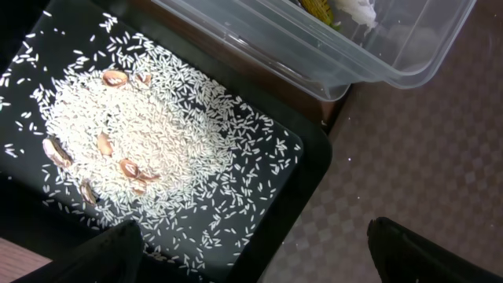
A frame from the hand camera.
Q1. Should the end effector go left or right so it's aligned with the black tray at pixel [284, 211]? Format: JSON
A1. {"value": "right"}

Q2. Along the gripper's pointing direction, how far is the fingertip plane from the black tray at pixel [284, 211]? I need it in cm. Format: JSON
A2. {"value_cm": 11.2}

